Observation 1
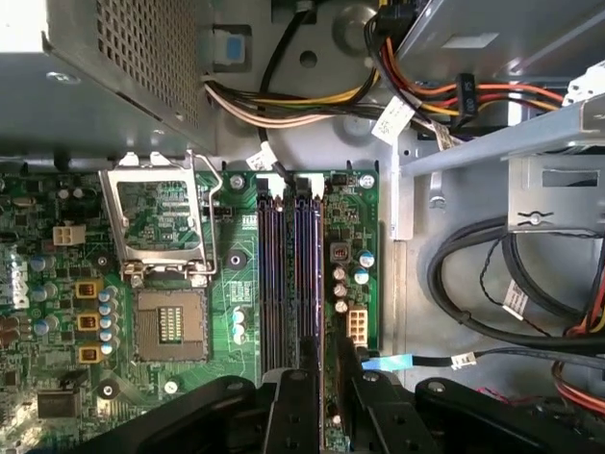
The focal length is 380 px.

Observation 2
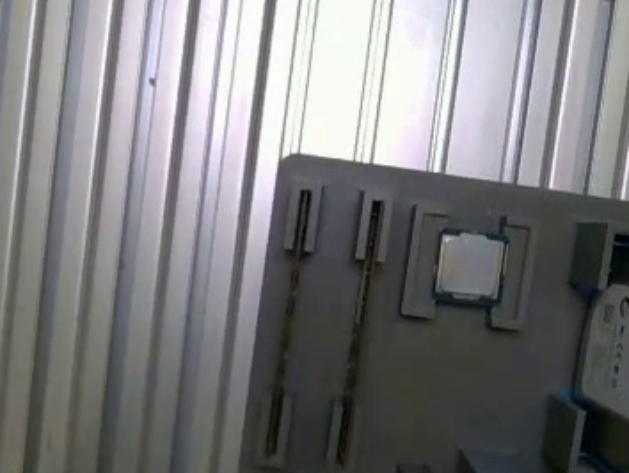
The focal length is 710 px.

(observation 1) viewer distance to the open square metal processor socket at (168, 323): 21 cm
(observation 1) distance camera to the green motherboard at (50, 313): 21 cm
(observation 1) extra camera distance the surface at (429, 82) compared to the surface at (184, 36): 4 cm
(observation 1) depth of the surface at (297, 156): 22 cm
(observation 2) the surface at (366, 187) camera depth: 37 cm
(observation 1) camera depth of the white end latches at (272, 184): 20 cm
